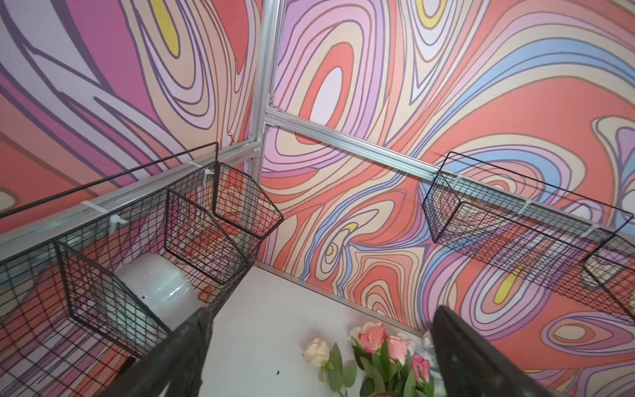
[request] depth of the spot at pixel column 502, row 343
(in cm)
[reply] It's 65.7 cm away.
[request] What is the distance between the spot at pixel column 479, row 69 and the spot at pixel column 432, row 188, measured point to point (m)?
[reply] Just about 0.248 m.
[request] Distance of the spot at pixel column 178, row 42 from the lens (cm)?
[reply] 30.3 cm or so.
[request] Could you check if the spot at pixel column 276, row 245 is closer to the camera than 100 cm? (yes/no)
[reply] yes
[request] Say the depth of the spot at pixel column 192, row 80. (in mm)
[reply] It's roughly 347 mm from the lens.
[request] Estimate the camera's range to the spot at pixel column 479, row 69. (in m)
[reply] Close to 0.450 m.
